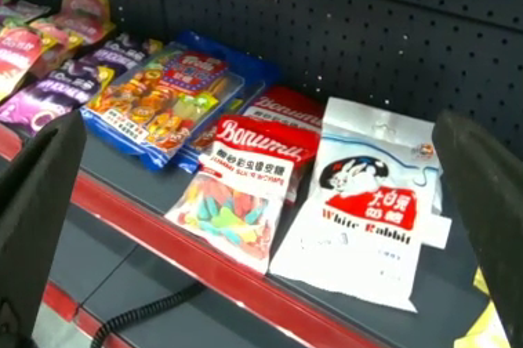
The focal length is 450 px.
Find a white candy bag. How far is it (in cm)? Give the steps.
Location: (353, 239)
Edges: (310, 186), (439, 223)
Apparent size = sqrt((439 - 310)^2 + (223 - 186)^2) = 134 px
Actual size: about 13.3 cm
Depth = focal length * actual size / apparent size = 450 * 13.3 / 134 = 44.7 cm
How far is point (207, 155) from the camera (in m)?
0.562
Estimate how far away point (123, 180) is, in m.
0.549
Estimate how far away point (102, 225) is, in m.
0.968
